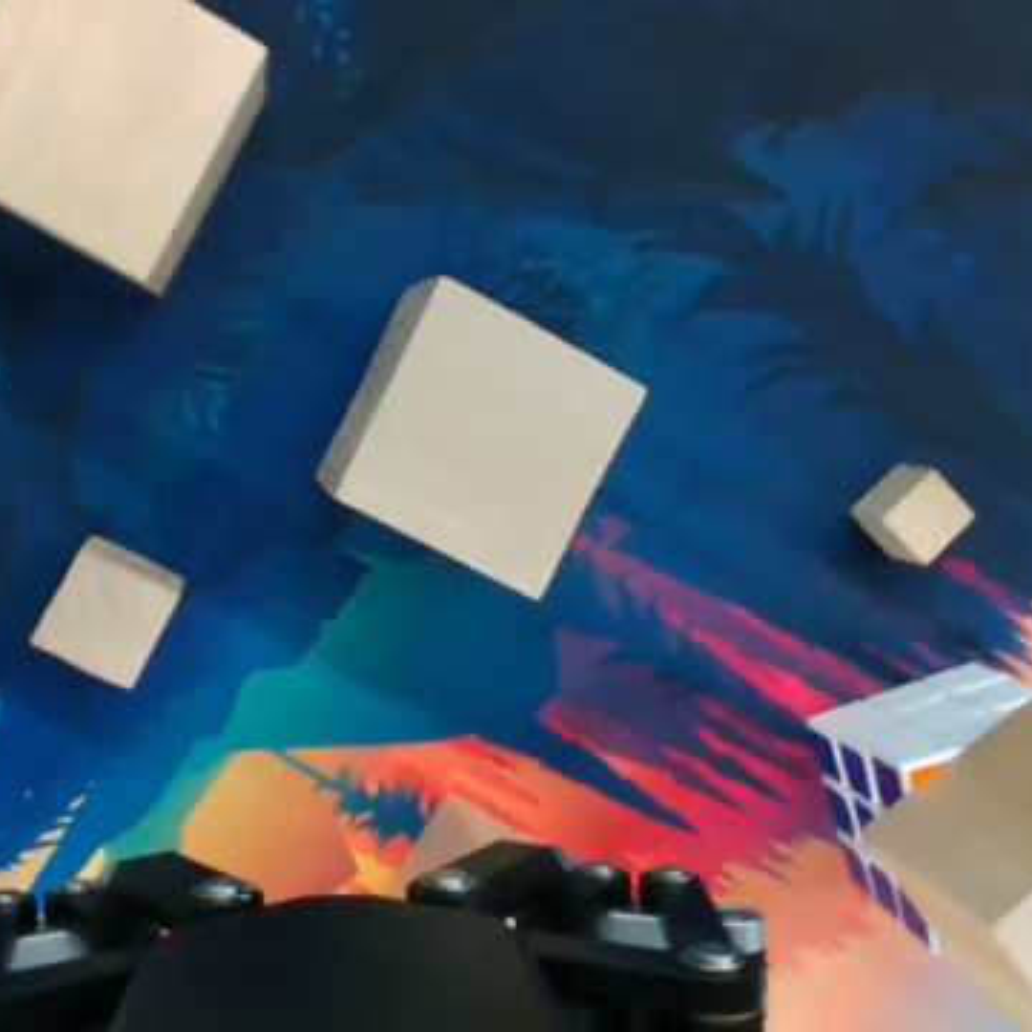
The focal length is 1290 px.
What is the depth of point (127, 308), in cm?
36.3
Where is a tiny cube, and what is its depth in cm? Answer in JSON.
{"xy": [113, 606], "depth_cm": 34.4}
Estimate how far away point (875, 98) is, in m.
0.37
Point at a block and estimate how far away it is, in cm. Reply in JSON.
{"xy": [488, 417], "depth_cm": 31.5}
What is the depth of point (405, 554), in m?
0.38
